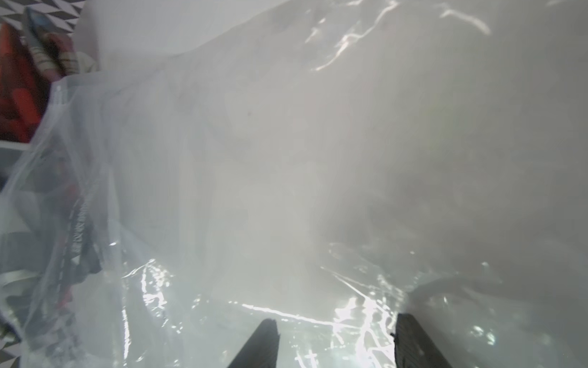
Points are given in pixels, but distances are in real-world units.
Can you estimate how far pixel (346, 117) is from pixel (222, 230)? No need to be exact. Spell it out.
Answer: eleven centimetres
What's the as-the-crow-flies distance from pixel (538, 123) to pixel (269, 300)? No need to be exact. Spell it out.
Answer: fourteen centimetres
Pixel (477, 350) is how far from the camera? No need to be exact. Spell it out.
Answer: eight centimetres
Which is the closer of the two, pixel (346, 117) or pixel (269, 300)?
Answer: pixel (346, 117)
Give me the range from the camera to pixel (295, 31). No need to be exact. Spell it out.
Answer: twelve centimetres
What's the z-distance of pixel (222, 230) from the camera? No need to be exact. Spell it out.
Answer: sixteen centimetres
